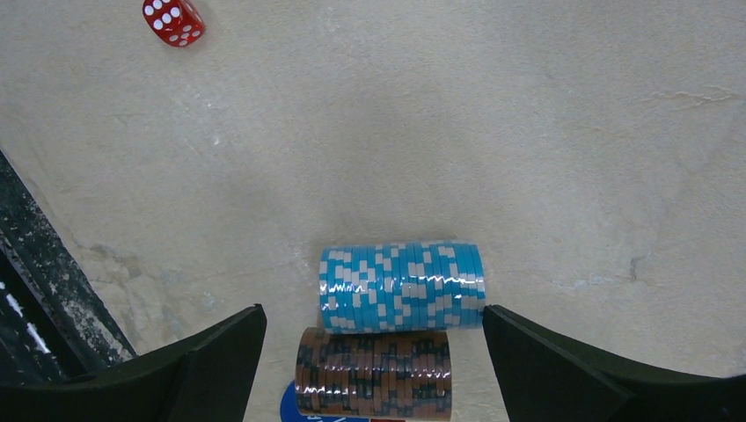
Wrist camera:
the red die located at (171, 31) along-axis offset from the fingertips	9.5 cm
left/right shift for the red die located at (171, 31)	8.8 cm left
